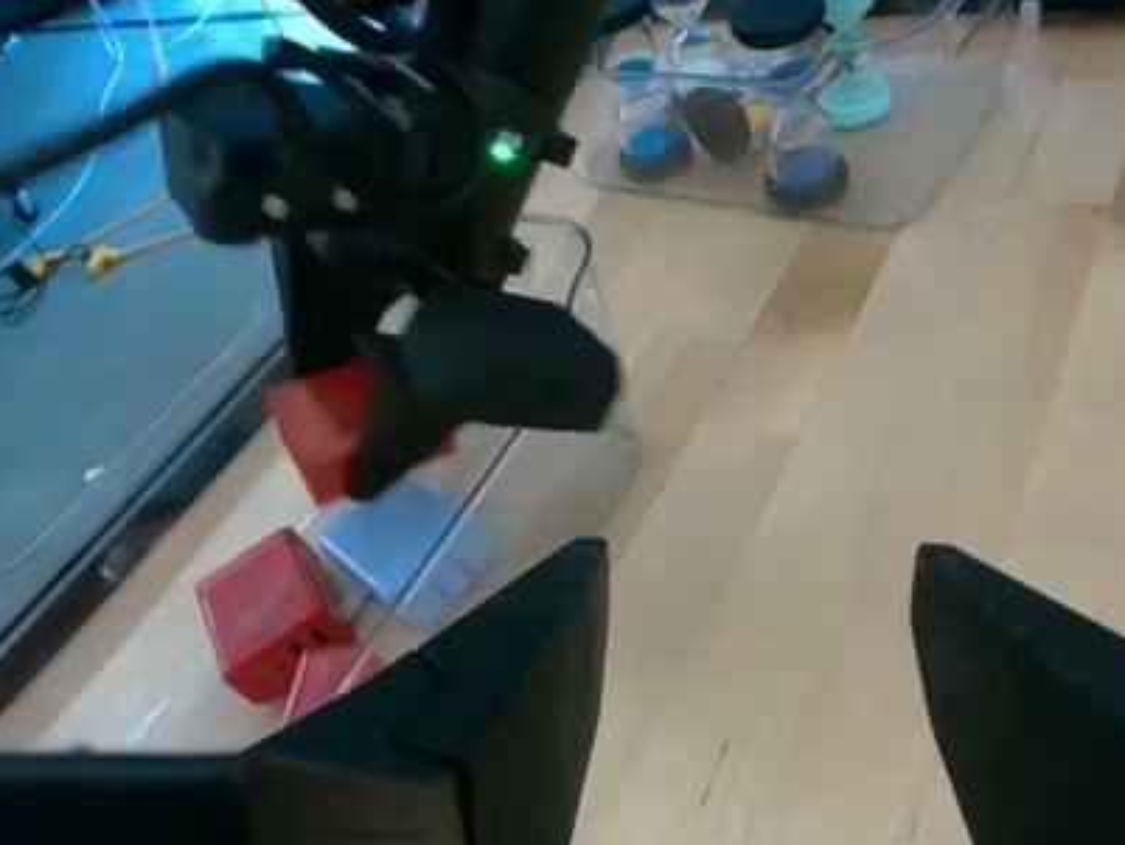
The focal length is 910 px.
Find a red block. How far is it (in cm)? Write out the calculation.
Pixel: (262, 596)
Edges: (214, 649), (327, 586)
Size in pixels = √((327 − 214)² + (649 − 586)²) = 129 px
Physical size ≈ 4.9 cm
Distance from the camera = focal length × physical size ÷ size in pixels = 910 × 4.9 ÷ 129 = 34.6 cm
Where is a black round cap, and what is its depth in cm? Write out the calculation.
Pixel: (772, 18)
Edges: (730, 18), (823, 18)
Size in pixels = 823 − 730 = 93 px
Physical size ≈ 4.4 cm
Distance from the camera = focal length × physical size ÷ size in pixels = 910 × 4.4 ÷ 93 = 43.1 cm
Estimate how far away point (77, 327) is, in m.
2.520
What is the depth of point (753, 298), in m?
0.457
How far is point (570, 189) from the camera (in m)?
0.574
